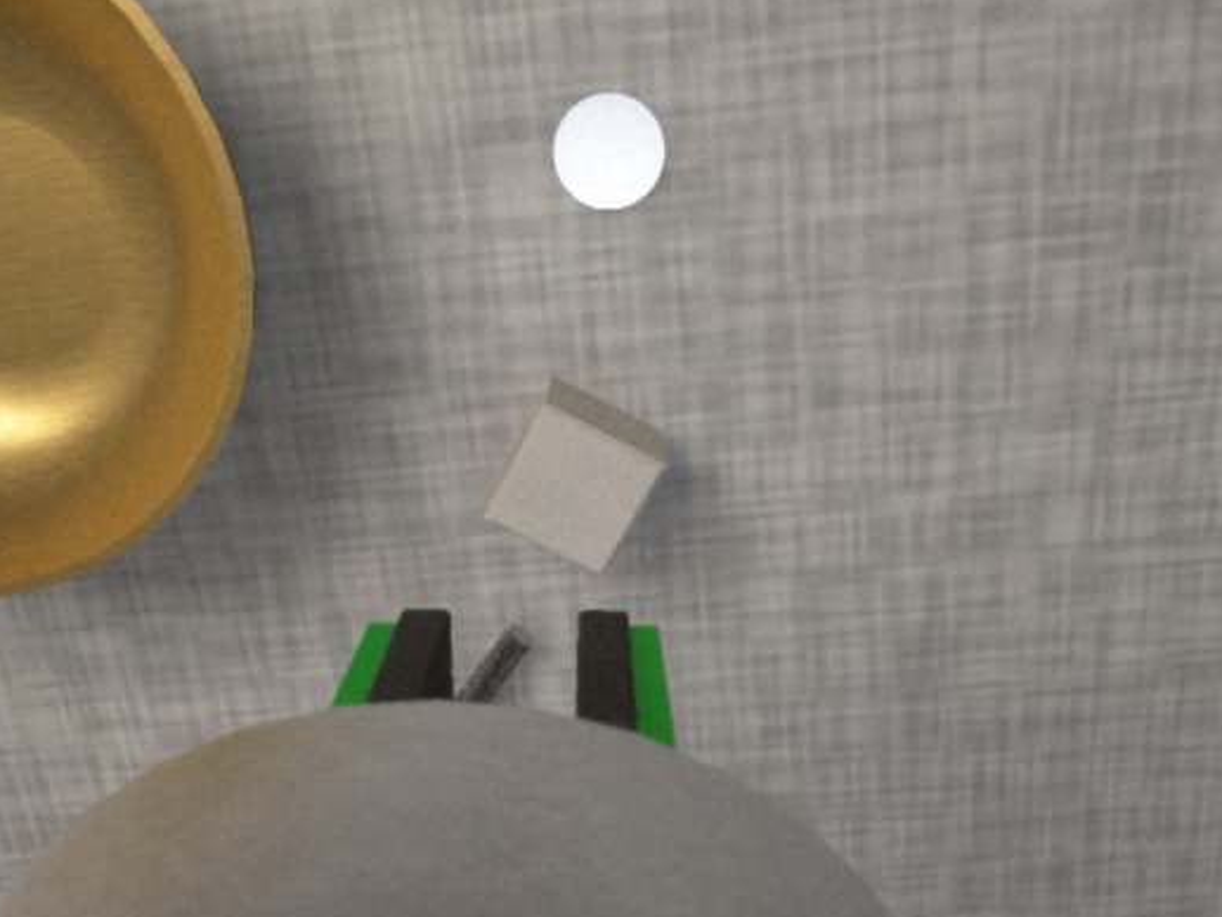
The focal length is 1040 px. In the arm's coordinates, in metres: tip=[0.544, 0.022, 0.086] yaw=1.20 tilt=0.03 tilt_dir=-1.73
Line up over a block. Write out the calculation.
Block: pixel (577, 476)
Where the gripper would land: (549, 505)
Error right in the picture ~ 0.006 m
Error up in the picture ~ 0.007 m
Picture right, in the arm's axes = (cos(yaw), sin(yaw)) = (cos(1.20), sin(1.20)) = (0.362, 0.932)
Picture up, in the arm's axes = (-sin(yaw), cos(yaw)) = (-0.932, 0.362)
Move = error right * picture right + error up * picture up = 0.006 * (0.362, 0.932) + 0.007 * (-0.932, 0.362) = (-0.004, 0.008) m
New position = tip + move = (0.544, 0.022) + (-0.004, 0.008) = (0.540, 0.030) m
Length of the move = sqrt((-0.004)**2 + 0.008**2) = 0.009 m
Lined up already (within 0.02 m)? 0.009 < 0.02, so yes
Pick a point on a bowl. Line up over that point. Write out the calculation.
Bowl: pixel (13, 261)
Where the gripper would land: (549, 505)
Error right in the picture ~ -0.127 m
Error up in the picture ~ 0.049 m
Picture right, in the arm's axes = (cos(yaw), sin(yaw)) = (cos(1.20), sin(1.20)) = (0.362, 0.932)
Picture up, in the arm's axes = (-sin(yaw), cos(yaw)) = (-0.932, 0.362)
Move = error right * picture right + error up * picture up = -0.127 * (0.362, 0.932) + 0.049 * (-0.932, 0.362) = (-0.092, -0.101) m
New position = tip + move = (0.544, 0.022) + (-0.092, -0.101) = (0.452, -0.079) m
Length of the move = sqrt((-0.092)**2 + (-0.101)**2) = 0.137 m
Lined up already (within 0.02 m)? 0.137 >= 0.02, so no
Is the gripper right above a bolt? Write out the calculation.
Bolt: pixel (497, 665)
Where the gripper would land: (549, 505)
Error right in the picture ~ -0.015 m
Error up in the picture ~ -0.051 m
Picture right, in the arm's axes = (cos(yaw), sin(yaw)) = (cos(1.20), sin(1.20)) = (0.362, 0.932)
Picture up, in the arm's axes = (-sin(yaw), cos(yaw)) = (-0.932, 0.362)
Move = error right * picture right + error up * picture up = -0.015 * (0.362, 0.932) + (-0.051) * (-0.932, 0.362) = (0.042, -0.032) m
New position = tip + move = (0.544, 0.022) + (0.042, -0.032) = (0.586, -0.010) m
Length of the move = sqrt(0.042**2 + (-0.032)**2) = 0.053 m
Lined up (within 0.02 m)? 0.053 >= 0.02, so no
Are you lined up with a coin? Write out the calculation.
Coin: pixel (608, 150)
Where the gripper would land: (549, 505)
Error right in the picture ~ 0.012 m
Error up in the picture ~ 0.074 m
Picture right, in the arm's axes = (cos(yaw), sin(yaw)) = (cos(1.20), sin(1.20)) = (0.362, 0.932)
Picture up, in the arm's axes = (-sin(yaw), cos(yaw)) = (-0.932, 0.362)
Move = error right * picture right + error up * picture up = 0.012 * (0.362, 0.932) + 0.074 * (-0.932, 0.362) = (-0.065, 0.038) m
New position = tip + move = (0.544, 0.022) + (-0.065, 0.038) = (0.479, 0.060) m
Length of the move = sqrt((-0.065)**2 + 0.038**2) = 0.075 m
Lined up (within 0.02 m)? 0.075 >= 0.02, so no
